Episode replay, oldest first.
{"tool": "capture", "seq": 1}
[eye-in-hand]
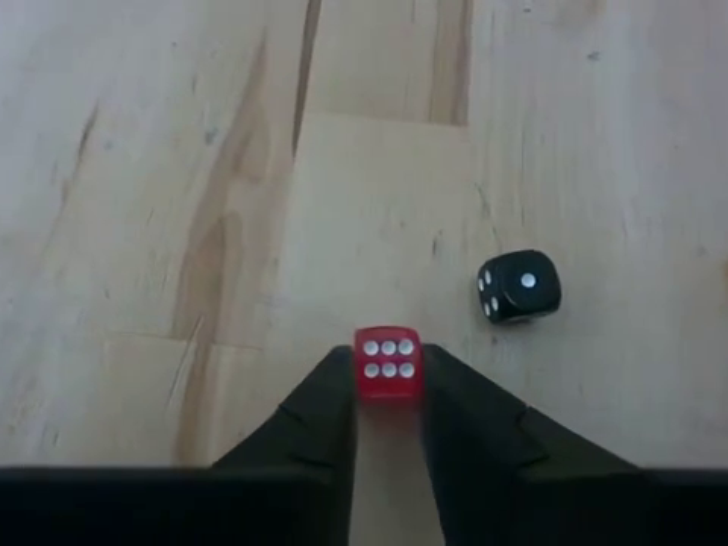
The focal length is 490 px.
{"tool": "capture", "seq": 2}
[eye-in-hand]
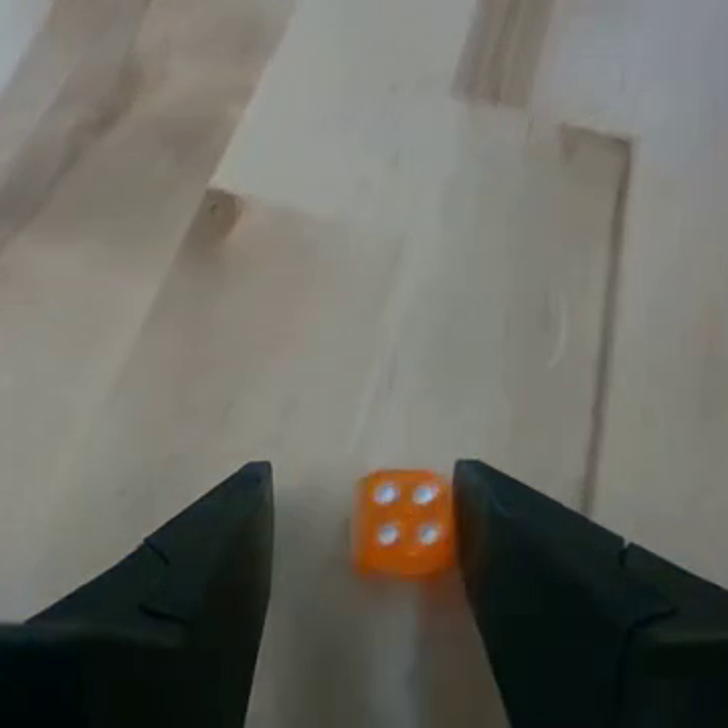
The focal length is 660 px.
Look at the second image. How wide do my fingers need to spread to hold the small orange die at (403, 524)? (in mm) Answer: About 16 millimetres
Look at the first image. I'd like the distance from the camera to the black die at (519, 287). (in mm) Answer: About 103 millimetres
